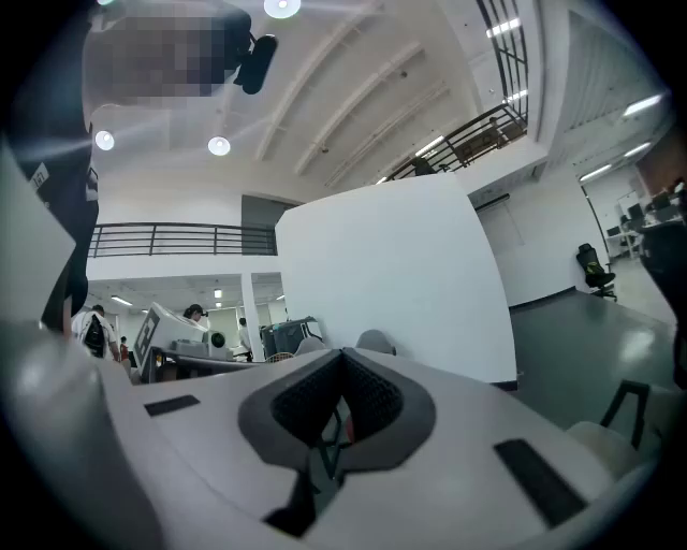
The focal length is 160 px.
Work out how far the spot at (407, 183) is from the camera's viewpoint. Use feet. It's 5.1 ft away.
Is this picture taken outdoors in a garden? No, it's indoors.
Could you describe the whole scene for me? A pale gripper with dark, textured jaws fills the bottom of a wide fisheye view, and a big white panel stands beyond it. Around it is a tall, white-walled workspace with upper levels behind dark railings, lights overhead and a few people in the background on the left. On the right, a dark office chair stands near a grey-green floor, with desks and screens farther back.
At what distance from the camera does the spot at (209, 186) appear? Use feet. Close to 11.1 ft.
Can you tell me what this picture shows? It is a fisheye view from a gripper with dark jaws, looking into a bright, high-ceilinged indoor workspace with a large white panel in the middle.
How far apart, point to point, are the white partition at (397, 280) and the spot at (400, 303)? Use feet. 0.8 ft
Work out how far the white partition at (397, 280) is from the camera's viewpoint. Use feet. 5.5 ft or so.
